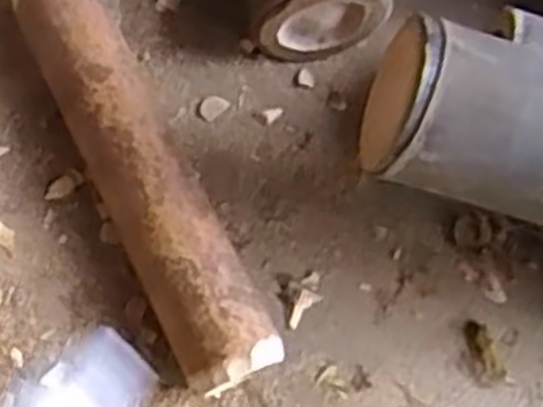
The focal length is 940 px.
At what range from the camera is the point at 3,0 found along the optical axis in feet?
1.856

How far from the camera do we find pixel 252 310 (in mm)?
477

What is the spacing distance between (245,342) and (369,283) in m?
0.106

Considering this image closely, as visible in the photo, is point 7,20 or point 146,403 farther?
point 7,20

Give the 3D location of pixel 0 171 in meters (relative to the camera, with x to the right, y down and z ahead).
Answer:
(-0.155, -0.018, 0.526)

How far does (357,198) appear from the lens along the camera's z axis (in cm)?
56.5

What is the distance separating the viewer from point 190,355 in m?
0.475

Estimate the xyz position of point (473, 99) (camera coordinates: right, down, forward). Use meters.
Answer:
(0.087, -0.047, 0.439)

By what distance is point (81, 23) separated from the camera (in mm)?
516

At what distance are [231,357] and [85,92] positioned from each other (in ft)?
0.532

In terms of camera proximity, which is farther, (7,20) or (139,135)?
(7,20)

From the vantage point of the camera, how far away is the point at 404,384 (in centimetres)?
53.3

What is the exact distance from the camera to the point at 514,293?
0.563m

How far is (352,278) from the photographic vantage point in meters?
0.548

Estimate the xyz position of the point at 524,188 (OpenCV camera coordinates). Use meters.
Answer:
(0.112, -0.008, 0.456)

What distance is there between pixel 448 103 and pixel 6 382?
0.263 meters

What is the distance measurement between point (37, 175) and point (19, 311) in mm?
81

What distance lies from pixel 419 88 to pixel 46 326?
0.749 feet

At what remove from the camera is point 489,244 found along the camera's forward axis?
0.565 m

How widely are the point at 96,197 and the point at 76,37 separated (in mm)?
92
